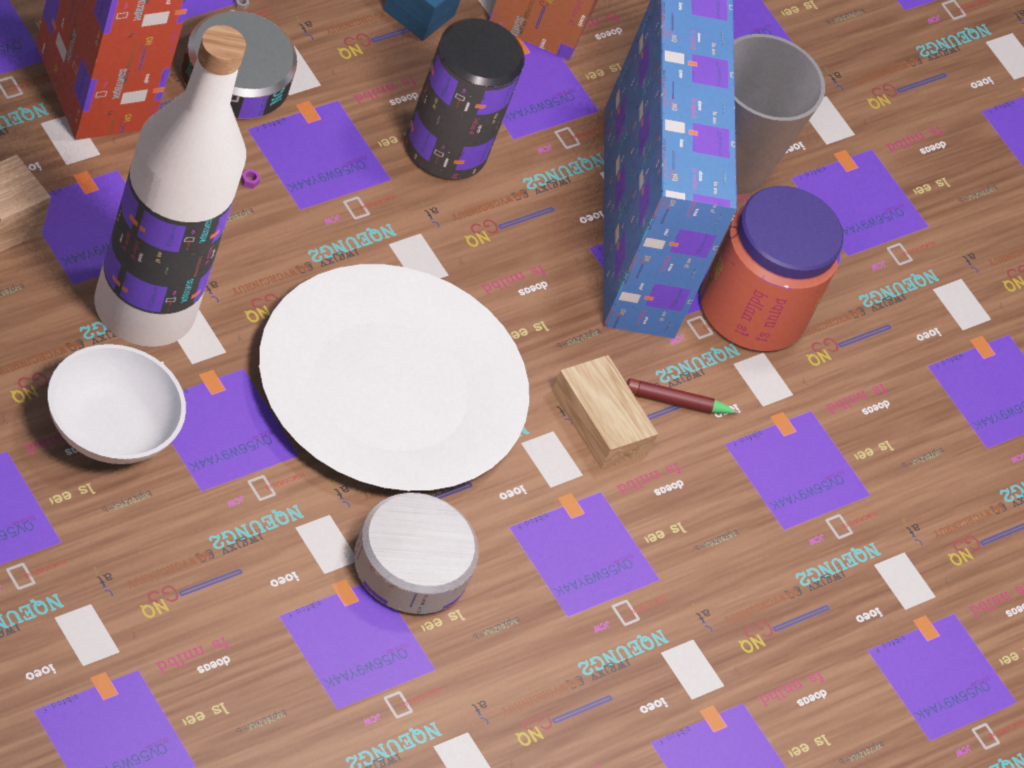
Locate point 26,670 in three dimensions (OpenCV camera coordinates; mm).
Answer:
(-332, 196, 2782)

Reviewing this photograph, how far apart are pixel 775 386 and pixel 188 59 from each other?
511mm

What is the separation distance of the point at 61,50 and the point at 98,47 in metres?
0.08

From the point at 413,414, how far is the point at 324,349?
3.26 inches

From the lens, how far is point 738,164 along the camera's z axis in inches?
124.37

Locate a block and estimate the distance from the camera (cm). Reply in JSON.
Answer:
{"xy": [604, 412], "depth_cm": 300.3}

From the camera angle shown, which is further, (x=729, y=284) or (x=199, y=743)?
(x=729, y=284)

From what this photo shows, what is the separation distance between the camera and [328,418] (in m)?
2.96

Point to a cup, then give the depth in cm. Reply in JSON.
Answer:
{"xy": [770, 103], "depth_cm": 319.4}

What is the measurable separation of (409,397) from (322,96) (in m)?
0.29

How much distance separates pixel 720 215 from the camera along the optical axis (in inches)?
117.07

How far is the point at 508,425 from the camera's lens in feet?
9.80

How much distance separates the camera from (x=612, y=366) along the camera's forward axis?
303.0 cm

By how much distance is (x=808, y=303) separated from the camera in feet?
10.05

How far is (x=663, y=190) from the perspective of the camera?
9.706 ft

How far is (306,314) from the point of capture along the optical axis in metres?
3.00

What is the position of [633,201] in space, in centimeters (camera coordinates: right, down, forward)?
(9.1, -13.7, 304.9)
